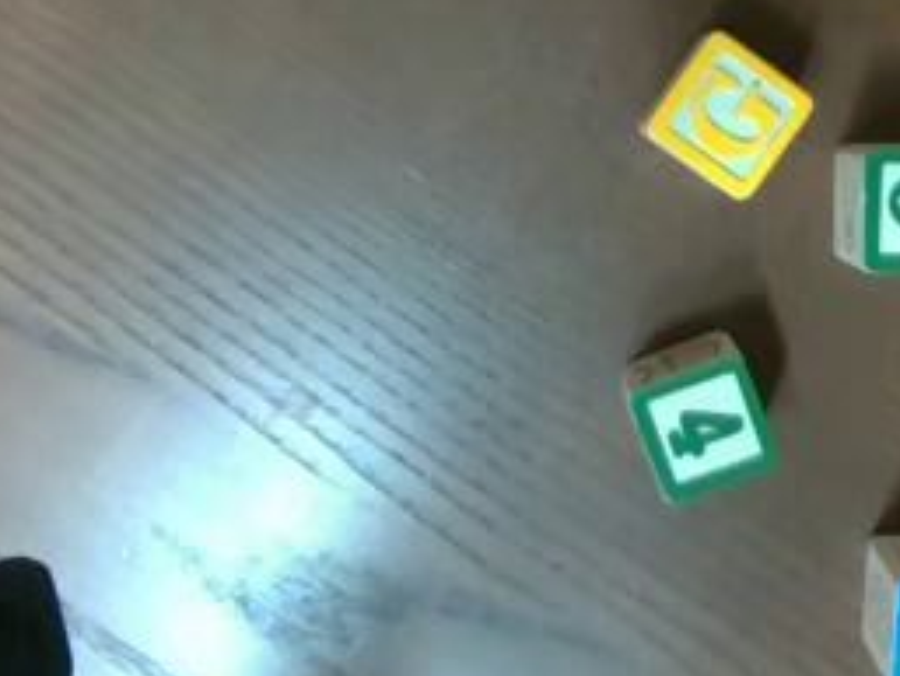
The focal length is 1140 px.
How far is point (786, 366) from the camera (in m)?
0.305
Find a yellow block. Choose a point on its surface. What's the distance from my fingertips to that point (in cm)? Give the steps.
Where the fingertips would meet: at (595, 630), depth ≈ 9.5 cm
Yellow block: at (726, 117), depth ≈ 26.8 cm
Ahead = object depth − fingertip depth = 26.8 − 9.5 = 17.3 cm
Right of the fingertips ≈ 2.9 cm
Down from the fingertips ≈ -5.9 cm
Distance = √(ahead² + right² + down²) = √(17.3² + 2.9² + (-5.9)²) = 18.5 cm
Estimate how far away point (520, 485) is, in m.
0.307
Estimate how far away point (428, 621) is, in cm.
31.0
